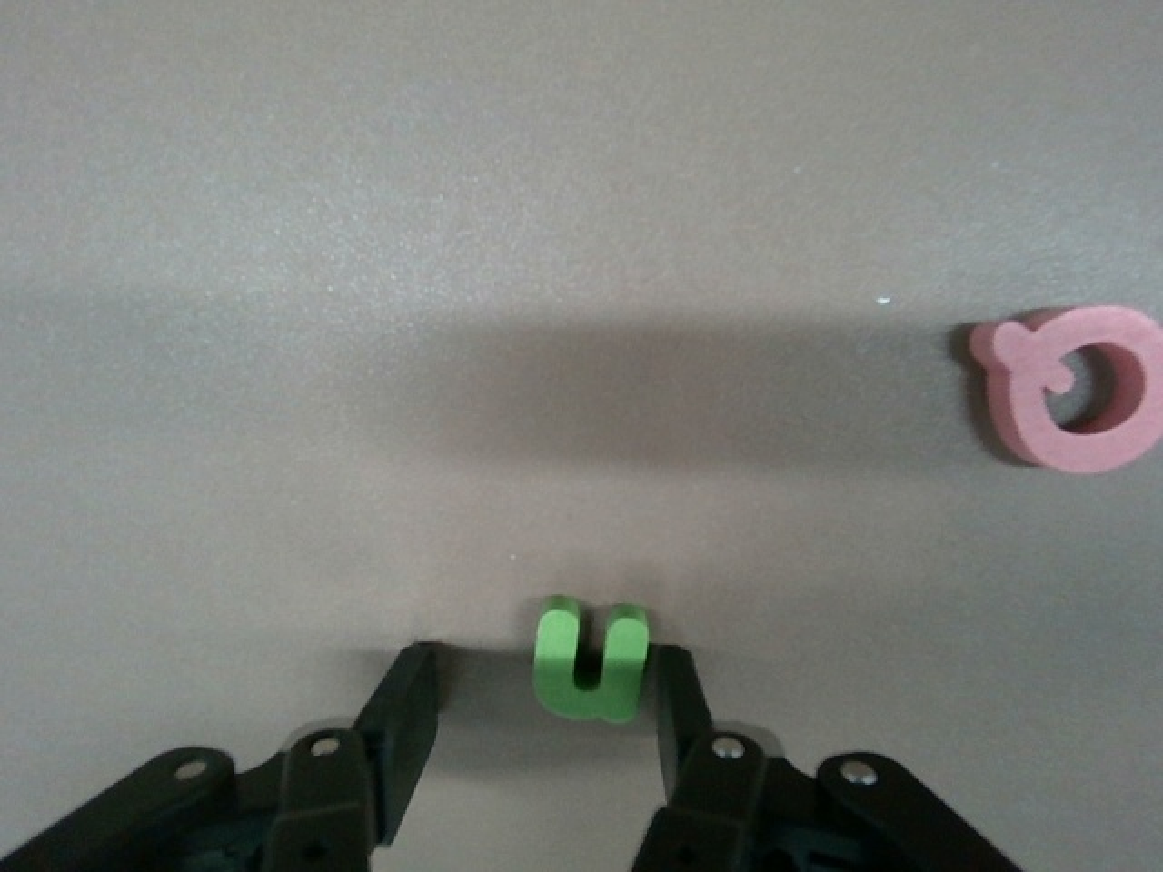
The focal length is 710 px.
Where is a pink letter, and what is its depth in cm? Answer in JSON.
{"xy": [1073, 386], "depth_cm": 14.2}
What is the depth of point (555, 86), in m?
0.136
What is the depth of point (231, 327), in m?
0.145
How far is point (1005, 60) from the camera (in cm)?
13.3
